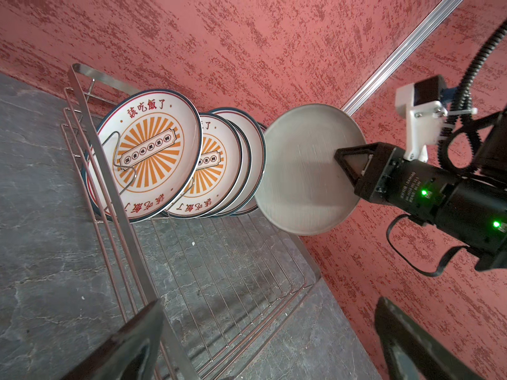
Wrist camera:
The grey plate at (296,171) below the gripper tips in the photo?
No
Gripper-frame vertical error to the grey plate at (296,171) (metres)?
Down: 0.053 metres
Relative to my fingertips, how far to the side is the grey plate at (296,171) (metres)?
Right: 0.051 metres
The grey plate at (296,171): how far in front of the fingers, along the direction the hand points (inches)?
~11.1 inches
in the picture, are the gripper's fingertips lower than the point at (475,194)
Yes
